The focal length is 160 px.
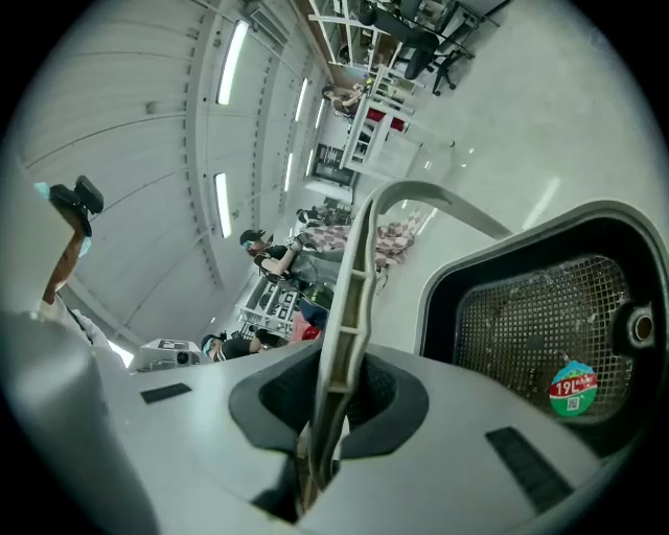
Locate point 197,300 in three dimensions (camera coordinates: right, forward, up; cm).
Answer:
(-300.6, 274.5, -76.2)

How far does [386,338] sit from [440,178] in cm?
148.4

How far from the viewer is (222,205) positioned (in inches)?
90.68

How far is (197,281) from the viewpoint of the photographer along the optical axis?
266.1 cm

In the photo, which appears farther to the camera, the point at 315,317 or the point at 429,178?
the point at 315,317

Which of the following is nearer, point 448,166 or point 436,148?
point 448,166

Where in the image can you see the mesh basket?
(544, 324)

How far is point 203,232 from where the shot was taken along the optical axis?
2.36 metres

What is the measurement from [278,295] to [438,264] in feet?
10.72

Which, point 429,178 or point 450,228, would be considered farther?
point 429,178

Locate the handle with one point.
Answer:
(351, 304)

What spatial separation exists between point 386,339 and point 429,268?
0.72 meters

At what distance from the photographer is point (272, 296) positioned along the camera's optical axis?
3175 millimetres

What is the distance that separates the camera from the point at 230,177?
9.130ft

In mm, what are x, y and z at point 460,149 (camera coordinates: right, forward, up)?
(989, 870, 912)

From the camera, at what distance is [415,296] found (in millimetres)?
1090

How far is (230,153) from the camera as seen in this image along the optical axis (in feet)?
8.03

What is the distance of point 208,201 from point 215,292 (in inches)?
93.17

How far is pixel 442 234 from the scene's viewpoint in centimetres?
96.4
